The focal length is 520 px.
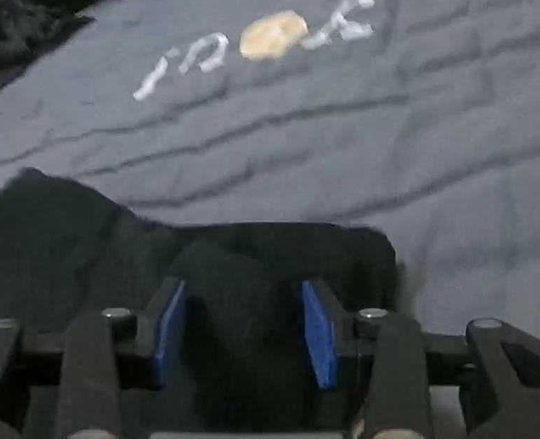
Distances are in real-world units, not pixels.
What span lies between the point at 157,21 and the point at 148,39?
0.161ft

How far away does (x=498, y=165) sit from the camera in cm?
23.0

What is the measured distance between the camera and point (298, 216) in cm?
26.0

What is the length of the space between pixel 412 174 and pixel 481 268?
6.8 centimetres

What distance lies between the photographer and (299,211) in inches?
10.29

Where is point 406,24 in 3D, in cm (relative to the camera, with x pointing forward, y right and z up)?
(34.9, 9.9, 13.7)

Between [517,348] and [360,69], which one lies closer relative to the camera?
[517,348]

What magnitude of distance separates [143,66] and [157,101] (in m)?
0.083

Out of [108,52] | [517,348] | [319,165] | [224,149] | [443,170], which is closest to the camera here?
[517,348]

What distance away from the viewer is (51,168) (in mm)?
387

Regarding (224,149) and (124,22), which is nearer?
(224,149)

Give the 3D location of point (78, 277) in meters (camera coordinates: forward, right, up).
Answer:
(0.231, -0.088, -0.028)

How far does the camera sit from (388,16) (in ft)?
1.196

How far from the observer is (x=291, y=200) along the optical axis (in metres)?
0.269

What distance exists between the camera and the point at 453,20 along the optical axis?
1.080 feet

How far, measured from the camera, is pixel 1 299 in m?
0.242

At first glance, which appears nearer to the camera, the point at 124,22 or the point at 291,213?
the point at 291,213

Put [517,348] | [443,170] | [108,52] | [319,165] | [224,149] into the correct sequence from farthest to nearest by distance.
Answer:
[108,52] → [224,149] → [319,165] → [443,170] → [517,348]

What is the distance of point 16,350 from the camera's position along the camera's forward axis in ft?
0.272

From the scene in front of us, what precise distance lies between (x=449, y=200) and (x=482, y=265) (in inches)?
1.58

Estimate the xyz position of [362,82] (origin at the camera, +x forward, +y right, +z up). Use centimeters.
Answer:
(31.9, 5.8, 8.5)

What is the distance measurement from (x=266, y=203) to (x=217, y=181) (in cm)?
4.2
